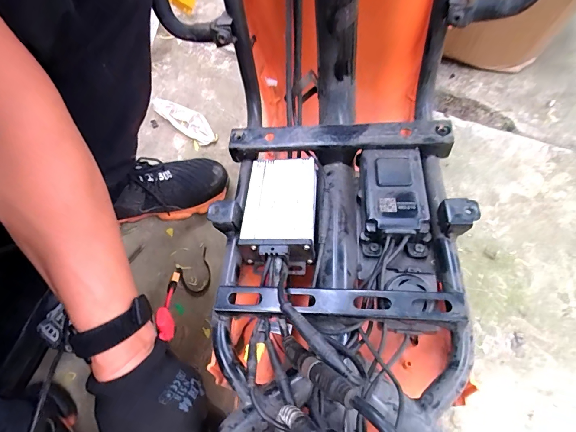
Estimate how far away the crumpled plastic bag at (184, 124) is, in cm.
68.4
